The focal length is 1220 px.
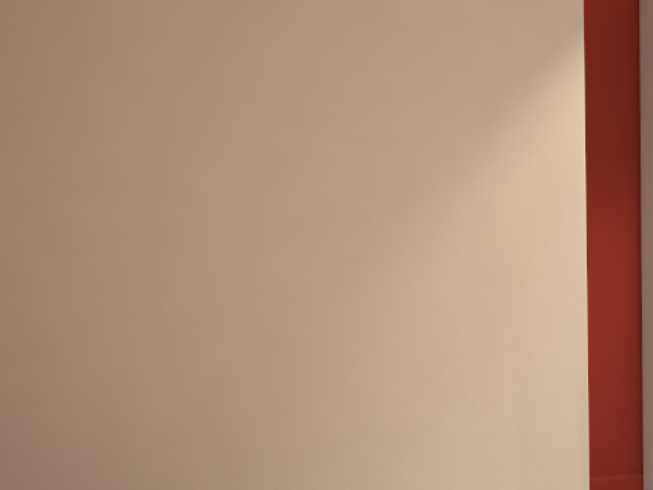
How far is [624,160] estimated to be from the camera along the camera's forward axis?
524cm

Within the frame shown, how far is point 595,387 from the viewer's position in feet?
17.5

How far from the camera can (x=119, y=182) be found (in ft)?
14.5

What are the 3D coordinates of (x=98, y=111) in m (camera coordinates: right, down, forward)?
(-0.82, -0.48, 4.39)

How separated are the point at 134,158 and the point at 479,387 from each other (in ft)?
5.23

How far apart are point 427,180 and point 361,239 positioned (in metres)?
0.34

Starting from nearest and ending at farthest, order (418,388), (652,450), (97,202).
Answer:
(97,202) < (418,388) < (652,450)

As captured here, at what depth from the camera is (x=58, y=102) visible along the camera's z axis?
4.36 m

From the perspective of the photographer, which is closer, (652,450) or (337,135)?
(337,135)

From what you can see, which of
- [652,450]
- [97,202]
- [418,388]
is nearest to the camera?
[97,202]

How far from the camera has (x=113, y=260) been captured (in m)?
4.46

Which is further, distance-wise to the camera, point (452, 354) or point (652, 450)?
point (652, 450)

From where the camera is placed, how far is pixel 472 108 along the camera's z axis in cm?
465

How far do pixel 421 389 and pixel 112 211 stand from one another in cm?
136

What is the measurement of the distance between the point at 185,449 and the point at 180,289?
603 millimetres

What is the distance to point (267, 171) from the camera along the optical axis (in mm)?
4526

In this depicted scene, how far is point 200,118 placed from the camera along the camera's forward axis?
446 cm

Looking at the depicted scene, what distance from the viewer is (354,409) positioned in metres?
4.69

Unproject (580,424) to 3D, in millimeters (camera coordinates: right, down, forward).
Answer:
(1003, 708, 4871)

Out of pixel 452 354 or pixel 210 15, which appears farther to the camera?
pixel 452 354

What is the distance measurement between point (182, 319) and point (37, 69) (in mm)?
1045

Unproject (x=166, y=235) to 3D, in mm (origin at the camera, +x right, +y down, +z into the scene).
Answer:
(-587, -36, 4482)

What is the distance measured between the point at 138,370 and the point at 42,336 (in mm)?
373
